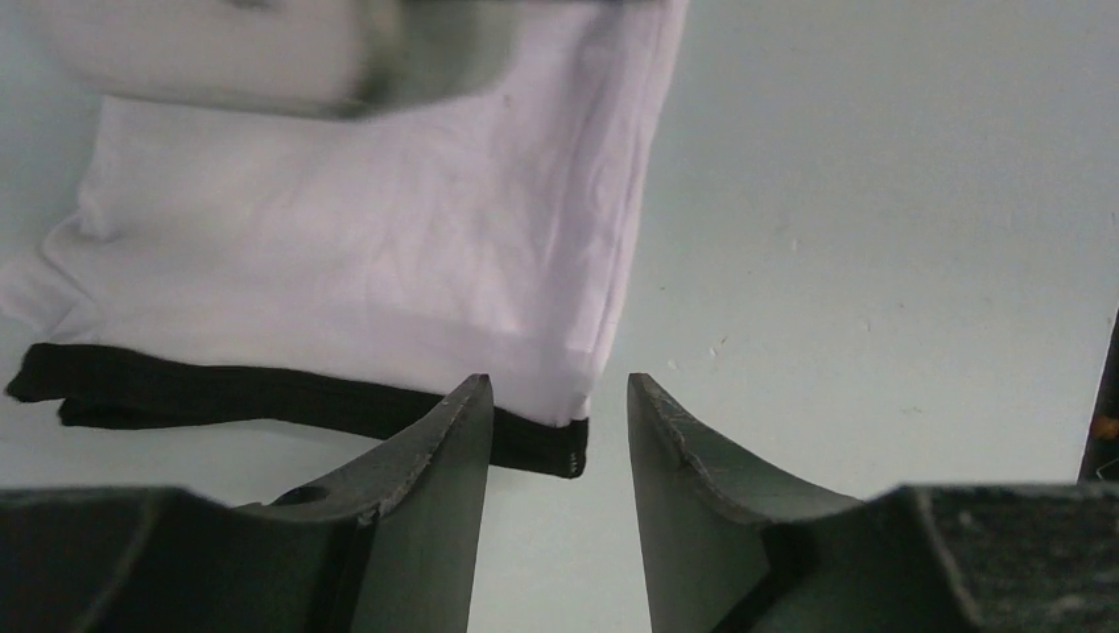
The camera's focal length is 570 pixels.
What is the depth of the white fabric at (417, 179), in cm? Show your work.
Real size ≈ 19.4 cm
Endpoints: (101, 126), (637, 216)
Size in pixels = √((637 - 101)² + (216 - 126)²) = 544 px
Depth = focal length · real size / size in pixels = 570 · 19.4 / 544 = 20.3 cm
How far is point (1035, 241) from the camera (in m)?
0.17
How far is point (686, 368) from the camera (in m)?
0.18
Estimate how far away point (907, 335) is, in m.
0.18
